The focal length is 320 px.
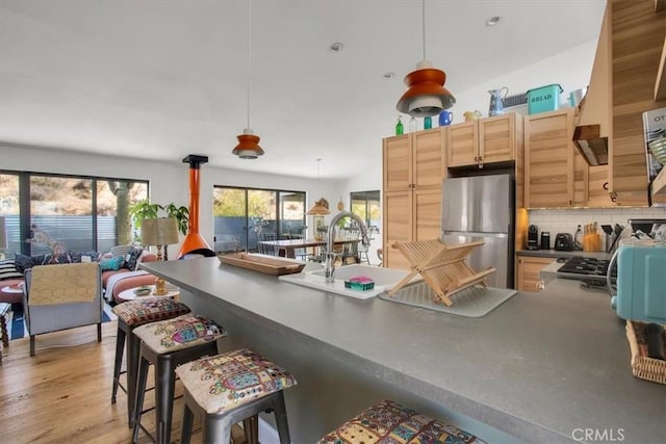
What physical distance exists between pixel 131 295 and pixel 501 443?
3653mm

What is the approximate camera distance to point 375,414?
87 cm

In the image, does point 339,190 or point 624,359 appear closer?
point 624,359

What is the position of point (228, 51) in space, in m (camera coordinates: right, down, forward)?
(-0.92, -1.50, 2.83)

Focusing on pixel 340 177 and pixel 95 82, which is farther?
pixel 340 177

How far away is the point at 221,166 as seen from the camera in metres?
6.98

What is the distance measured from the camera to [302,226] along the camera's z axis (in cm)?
883

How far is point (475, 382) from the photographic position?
2.03ft

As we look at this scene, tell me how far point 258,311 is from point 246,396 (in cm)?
25

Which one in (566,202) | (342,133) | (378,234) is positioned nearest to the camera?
(566,202)

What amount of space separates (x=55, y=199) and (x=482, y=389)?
22.1 ft

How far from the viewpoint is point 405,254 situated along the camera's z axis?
116cm

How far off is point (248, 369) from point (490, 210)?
2794 millimetres

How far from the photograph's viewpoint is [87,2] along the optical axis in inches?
84.2

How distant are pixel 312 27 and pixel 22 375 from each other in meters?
3.53

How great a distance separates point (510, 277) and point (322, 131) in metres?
3.56

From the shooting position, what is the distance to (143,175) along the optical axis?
6.04m

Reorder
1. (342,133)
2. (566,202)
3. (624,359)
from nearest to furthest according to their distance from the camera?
(624,359) → (566,202) → (342,133)

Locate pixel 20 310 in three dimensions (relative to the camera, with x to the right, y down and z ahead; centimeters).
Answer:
(-409, 116, 422)

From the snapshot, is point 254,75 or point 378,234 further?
point 378,234

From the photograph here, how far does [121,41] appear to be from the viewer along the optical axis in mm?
2580

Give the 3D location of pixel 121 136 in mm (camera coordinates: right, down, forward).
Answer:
(-3084, -1243, 4703)

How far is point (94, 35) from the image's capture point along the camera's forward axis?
8.20 ft
